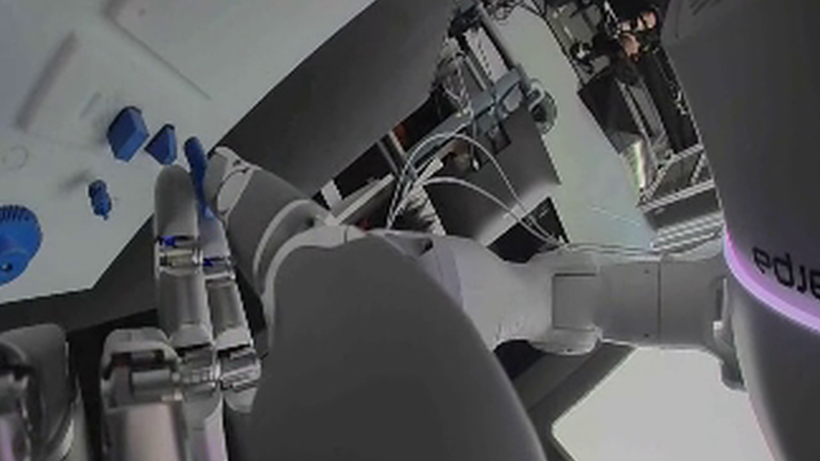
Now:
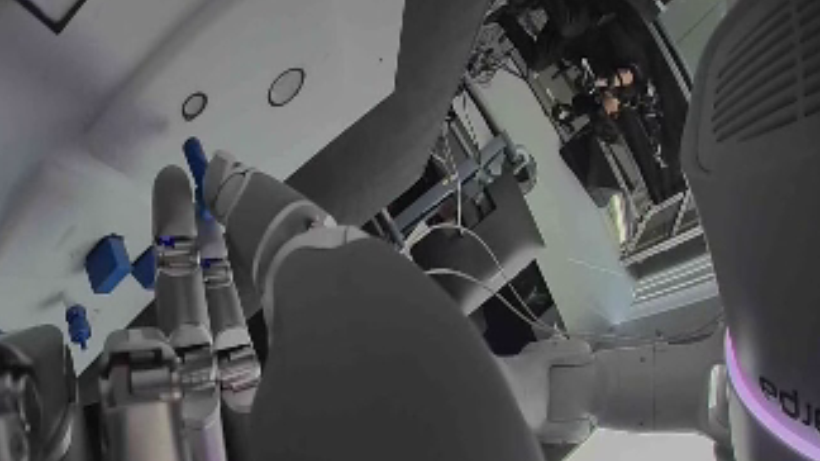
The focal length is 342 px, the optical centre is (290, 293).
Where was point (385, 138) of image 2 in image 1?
[387, 42]
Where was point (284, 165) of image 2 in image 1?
[287, 60]
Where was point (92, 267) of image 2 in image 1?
[114, 134]
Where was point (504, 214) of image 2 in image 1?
[520, 150]
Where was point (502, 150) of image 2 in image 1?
[517, 84]
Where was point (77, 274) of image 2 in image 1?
[100, 145]
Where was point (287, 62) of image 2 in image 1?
out of view
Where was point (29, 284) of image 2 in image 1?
[56, 156]
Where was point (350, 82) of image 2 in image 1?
out of view
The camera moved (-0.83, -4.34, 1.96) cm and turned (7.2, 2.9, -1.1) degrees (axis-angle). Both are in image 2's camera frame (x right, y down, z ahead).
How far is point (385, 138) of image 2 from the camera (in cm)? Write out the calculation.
Match in image 1: (387, 42)
Lens distortion: too large to triangulate
Estimated depth ≈ 33.7 cm
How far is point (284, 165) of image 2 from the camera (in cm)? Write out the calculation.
Match in image 1: (287, 60)
Lens distortion: too large to triangulate
Estimated depth ≈ 24.8 cm
